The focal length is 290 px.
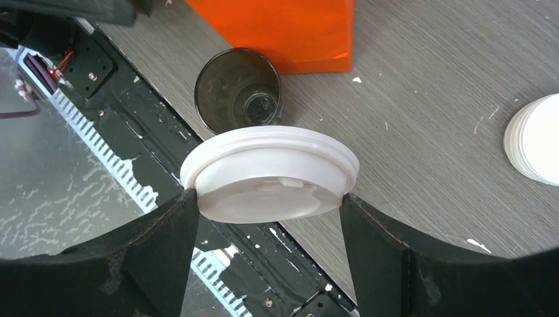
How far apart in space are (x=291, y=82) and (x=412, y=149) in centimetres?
16.6

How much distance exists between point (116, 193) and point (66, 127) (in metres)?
0.129

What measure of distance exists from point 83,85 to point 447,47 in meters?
0.484

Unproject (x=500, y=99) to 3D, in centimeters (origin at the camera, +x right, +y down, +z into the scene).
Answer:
(24.9, -6.9, 31.3)

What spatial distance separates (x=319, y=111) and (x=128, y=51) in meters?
0.286

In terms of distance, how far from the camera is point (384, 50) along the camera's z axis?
33.6 centimetres

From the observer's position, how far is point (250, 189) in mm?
126

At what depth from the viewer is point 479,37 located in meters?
0.316

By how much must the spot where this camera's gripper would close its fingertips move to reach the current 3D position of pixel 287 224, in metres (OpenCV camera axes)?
(0.018, 0.060, 0.210)

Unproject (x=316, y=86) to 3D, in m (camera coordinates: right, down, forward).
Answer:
(0.050, -0.093, 0.353)

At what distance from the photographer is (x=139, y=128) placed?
1.313 feet

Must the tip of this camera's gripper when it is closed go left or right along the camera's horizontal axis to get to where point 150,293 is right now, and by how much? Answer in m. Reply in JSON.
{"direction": "left", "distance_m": 0.036}

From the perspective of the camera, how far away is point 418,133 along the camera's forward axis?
1.081ft

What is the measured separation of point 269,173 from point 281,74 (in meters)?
0.270

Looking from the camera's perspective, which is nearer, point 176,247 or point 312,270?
point 176,247

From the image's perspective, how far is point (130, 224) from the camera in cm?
9.7

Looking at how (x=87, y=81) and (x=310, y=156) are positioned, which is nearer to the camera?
(x=310, y=156)

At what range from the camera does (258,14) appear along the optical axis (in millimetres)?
217

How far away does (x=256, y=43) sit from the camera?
26.9 cm

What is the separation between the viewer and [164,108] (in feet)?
1.292

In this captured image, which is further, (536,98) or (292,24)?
(536,98)

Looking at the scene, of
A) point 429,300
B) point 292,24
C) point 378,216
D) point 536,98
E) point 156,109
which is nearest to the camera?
point 429,300

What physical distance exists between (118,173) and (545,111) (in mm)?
505

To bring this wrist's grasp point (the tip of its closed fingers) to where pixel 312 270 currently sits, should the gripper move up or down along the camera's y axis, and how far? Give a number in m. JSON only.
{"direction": "down", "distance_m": 0.117}

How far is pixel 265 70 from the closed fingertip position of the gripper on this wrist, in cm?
19.7

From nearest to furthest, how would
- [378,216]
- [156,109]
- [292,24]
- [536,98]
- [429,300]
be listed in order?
[429,300] → [378,216] → [292,24] → [536,98] → [156,109]

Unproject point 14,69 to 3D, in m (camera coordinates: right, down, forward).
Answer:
(-0.410, -0.146, 0.442)
